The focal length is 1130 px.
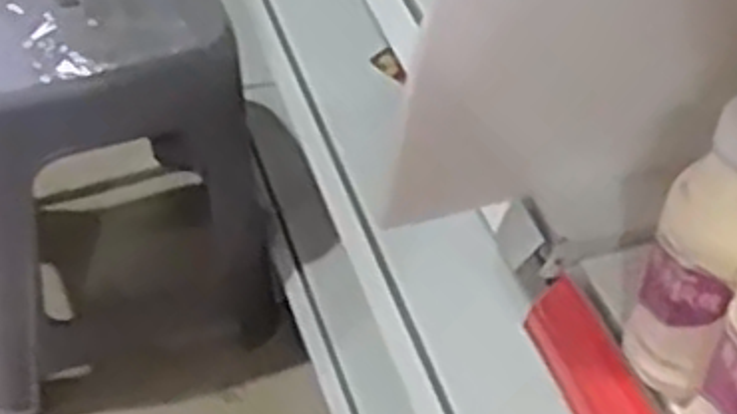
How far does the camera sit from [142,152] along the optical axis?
1.723 meters

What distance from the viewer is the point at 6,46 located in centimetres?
121.8

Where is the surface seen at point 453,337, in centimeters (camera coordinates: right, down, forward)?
(7.5, 11.3, 99.9)

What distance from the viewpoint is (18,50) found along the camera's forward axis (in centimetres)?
120.2

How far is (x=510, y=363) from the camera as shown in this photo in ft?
3.169

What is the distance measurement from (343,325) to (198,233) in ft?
0.913

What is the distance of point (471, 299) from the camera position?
39.74 inches

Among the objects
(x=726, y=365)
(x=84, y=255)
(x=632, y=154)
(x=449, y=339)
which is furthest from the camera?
(x=84, y=255)

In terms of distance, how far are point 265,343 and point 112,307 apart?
0.671ft

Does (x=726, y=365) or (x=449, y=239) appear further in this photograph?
(x=449, y=239)

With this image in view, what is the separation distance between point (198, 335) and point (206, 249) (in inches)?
4.30

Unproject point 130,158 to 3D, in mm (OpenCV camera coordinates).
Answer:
(-358, -75, 1737)

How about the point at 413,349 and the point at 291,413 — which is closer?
the point at 413,349

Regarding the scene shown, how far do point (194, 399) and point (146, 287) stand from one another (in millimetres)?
153

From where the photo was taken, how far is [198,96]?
1.333m

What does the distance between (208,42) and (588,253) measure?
2.231 ft

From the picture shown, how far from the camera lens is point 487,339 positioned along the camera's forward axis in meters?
0.985

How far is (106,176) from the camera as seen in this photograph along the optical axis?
5.613 ft

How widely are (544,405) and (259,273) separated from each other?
64.3 centimetres

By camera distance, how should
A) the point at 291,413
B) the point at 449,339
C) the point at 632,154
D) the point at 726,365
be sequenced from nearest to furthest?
1. the point at 726,365
2. the point at 632,154
3. the point at 449,339
4. the point at 291,413

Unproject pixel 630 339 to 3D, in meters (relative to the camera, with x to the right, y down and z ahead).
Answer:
(0.142, 0.072, 0.614)

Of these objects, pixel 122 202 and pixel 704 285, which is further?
pixel 122 202

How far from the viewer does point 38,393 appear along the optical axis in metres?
1.422
